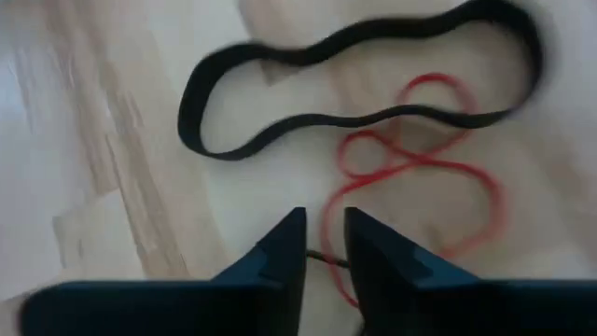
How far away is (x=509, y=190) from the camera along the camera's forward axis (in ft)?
0.383

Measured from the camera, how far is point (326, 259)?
12.7 centimetres

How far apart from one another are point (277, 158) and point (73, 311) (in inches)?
4.16

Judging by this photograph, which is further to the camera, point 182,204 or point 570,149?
point 182,204

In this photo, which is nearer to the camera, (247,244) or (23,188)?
(247,244)

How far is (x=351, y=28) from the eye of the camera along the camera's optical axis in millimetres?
131

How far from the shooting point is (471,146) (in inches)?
4.73

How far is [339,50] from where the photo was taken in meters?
0.134

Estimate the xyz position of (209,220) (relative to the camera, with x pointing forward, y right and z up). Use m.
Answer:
(0.140, -0.042, -0.023)

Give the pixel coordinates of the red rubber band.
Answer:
(424, 162)

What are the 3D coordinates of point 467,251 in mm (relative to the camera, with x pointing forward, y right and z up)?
(118, 66, -32)

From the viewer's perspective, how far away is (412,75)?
0.127 m

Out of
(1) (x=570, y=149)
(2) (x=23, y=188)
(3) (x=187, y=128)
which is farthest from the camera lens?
(2) (x=23, y=188)

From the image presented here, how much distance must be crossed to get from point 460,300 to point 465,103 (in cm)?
10.4

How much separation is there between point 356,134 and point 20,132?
0.185 meters

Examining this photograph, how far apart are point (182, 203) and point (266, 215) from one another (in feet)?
0.139

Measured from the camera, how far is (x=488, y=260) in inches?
4.58

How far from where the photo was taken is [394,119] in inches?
4.97
